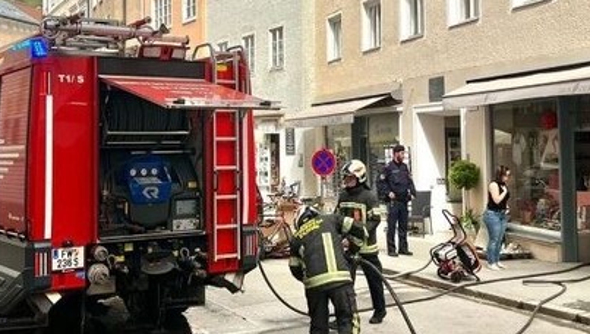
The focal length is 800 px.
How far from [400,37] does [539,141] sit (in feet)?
17.7

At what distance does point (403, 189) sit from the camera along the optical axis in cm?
1341

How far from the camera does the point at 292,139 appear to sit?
23235 millimetres

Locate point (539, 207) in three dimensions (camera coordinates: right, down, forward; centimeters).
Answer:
(415, 69, 1368)

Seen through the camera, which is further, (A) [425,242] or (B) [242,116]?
(A) [425,242]

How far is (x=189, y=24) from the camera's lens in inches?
1160

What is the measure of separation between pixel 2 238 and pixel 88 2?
3683cm

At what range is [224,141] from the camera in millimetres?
7264

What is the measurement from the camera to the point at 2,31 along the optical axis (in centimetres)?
6551

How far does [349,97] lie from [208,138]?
13.0m

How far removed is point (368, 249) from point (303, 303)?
7.47 ft

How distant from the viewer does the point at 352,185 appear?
25.9 ft

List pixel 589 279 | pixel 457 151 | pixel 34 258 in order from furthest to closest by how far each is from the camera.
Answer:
1. pixel 457 151
2. pixel 589 279
3. pixel 34 258

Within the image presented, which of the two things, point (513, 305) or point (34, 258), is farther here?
point (513, 305)

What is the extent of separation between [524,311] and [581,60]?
4816 mm

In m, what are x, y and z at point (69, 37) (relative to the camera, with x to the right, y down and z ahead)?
(-1.91, -1.10, 6.78)

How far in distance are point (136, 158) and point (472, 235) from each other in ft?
29.0

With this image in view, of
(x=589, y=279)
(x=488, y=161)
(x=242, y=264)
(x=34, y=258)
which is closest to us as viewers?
(x=34, y=258)

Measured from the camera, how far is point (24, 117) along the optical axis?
6508 millimetres

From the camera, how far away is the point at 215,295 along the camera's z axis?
10.4 m

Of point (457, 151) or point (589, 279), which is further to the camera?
point (457, 151)

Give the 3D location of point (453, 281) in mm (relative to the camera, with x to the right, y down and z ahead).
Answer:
(2160, 1571, 10963)

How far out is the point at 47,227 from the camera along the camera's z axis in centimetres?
634
